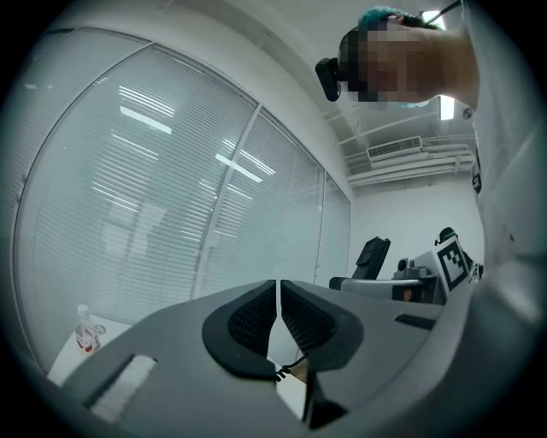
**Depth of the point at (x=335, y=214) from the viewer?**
1.654 meters

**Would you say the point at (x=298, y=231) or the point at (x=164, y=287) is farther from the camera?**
the point at (x=298, y=231)

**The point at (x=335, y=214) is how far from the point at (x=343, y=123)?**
1.659 meters

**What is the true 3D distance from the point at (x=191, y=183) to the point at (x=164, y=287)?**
0.528 meters

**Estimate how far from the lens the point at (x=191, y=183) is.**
0.583 meters

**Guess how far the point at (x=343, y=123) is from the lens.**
1.801 meters

